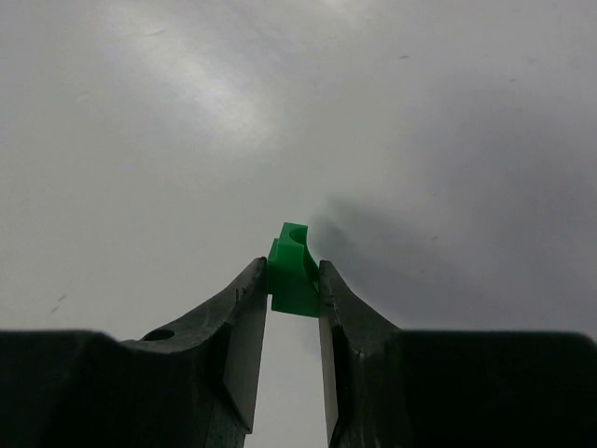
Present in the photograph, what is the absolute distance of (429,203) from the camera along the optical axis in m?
0.150

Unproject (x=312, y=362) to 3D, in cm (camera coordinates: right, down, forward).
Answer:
(0.4, 7.7, 20.0)

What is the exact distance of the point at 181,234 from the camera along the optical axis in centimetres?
18.6

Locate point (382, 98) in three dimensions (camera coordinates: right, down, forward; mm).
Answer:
(29, -47, 138)

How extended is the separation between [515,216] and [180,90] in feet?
0.483

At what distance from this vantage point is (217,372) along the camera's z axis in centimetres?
7.0

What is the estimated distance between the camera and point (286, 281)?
13.4cm

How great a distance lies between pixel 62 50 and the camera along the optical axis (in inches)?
6.31

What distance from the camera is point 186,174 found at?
0.171 meters

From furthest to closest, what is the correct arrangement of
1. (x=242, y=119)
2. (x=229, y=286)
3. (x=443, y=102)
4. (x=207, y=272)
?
(x=207, y=272), (x=242, y=119), (x=443, y=102), (x=229, y=286)

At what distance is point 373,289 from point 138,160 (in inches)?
5.02

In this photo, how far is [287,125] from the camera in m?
0.151

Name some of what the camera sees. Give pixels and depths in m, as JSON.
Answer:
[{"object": "green brick", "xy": [291, 250], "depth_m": 0.131}]

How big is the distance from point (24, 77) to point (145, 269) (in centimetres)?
10.8

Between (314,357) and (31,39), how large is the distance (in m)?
0.203

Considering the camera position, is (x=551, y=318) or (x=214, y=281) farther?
(x=214, y=281)

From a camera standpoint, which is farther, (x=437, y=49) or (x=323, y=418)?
(x=323, y=418)

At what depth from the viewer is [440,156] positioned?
142 mm
